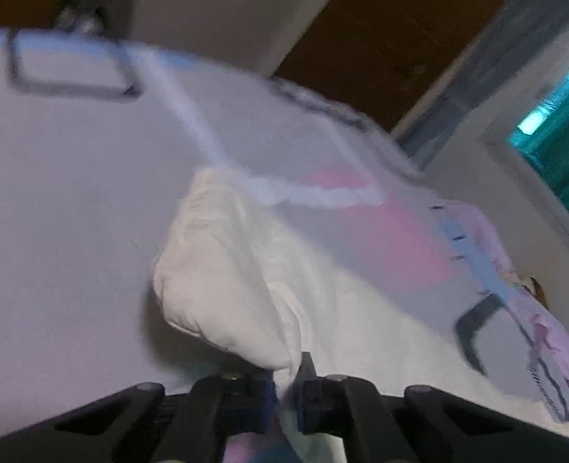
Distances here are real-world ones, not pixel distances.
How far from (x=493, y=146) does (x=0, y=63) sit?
6.449 feet

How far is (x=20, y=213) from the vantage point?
0.15m

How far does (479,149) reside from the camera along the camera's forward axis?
5.610 ft

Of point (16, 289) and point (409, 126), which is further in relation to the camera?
point (409, 126)

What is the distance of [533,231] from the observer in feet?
5.25

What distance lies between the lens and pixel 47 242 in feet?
0.50

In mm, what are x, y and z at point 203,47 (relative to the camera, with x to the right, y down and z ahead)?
(-457, -1049, 1967)

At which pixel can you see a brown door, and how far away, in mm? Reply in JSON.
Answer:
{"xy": [399, 13], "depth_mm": 1784}

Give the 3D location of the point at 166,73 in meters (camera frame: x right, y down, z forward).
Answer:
(-0.112, -0.152, 0.332)

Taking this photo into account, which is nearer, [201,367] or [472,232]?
[201,367]

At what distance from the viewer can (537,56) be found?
141.6 cm

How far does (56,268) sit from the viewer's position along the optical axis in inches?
5.86

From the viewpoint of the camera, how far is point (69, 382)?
0.12m

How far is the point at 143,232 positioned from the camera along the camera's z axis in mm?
194

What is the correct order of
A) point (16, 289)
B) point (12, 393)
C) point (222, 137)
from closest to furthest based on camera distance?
point (12, 393) → point (16, 289) → point (222, 137)

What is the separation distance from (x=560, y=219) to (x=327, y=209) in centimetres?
178.8

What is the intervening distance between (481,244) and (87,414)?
1164 millimetres

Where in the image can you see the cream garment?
[223, 289]

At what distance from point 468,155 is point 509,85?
17.38 inches
